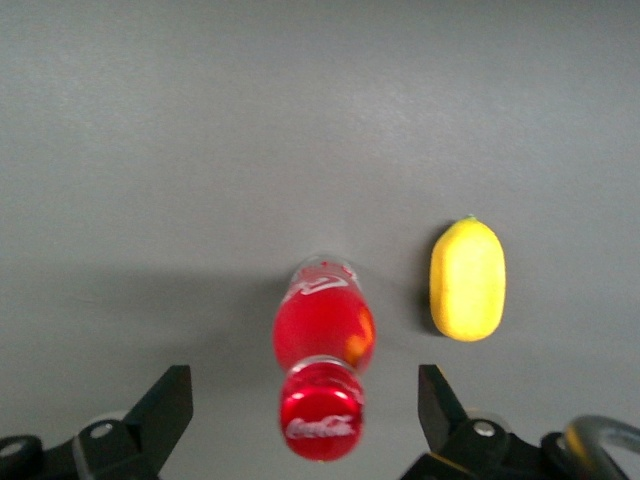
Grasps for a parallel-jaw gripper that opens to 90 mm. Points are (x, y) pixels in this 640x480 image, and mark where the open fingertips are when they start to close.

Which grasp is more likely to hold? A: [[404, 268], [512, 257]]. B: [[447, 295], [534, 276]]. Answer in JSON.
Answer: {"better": "A", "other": "finger_hits_object"}

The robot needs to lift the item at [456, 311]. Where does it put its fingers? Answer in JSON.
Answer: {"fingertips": [[426, 328], [493, 226]]}

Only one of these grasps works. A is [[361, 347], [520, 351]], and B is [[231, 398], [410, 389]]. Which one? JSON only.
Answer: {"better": "B", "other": "finger_hits_object"}

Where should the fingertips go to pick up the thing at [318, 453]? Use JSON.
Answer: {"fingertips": [[255, 379], [383, 377]]}

